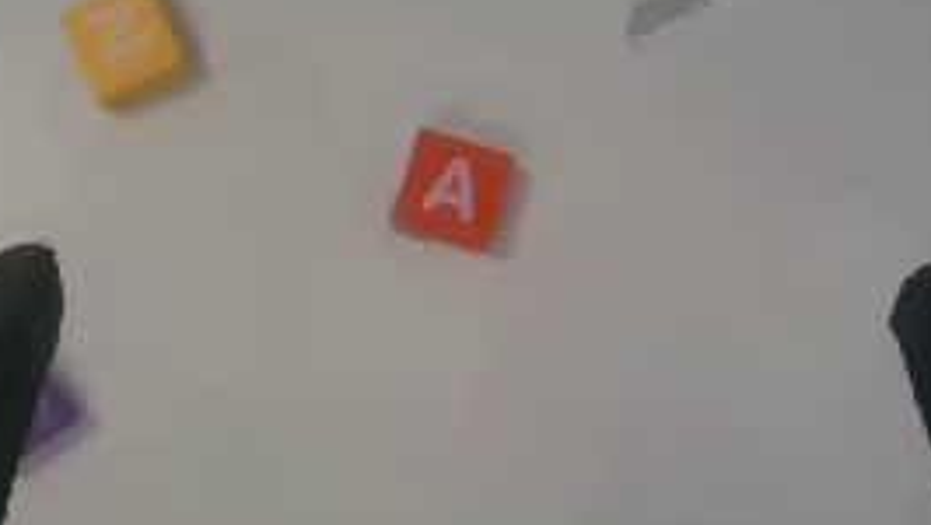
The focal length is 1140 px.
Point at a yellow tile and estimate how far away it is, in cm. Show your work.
Position in the image: (120, 19)
Edge pixels: (77, 62), (168, 25)
Apparent size = √((168 − 77)² + (62 − 25)²) = 98 px
True size ≈ 2.9 cm
Depth = focal length × true size ÷ apparent size = 1140 × 2.9 ÷ 98 = 33.7 cm
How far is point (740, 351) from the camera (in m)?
0.349
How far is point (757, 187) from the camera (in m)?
0.352
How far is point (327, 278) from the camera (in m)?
0.350
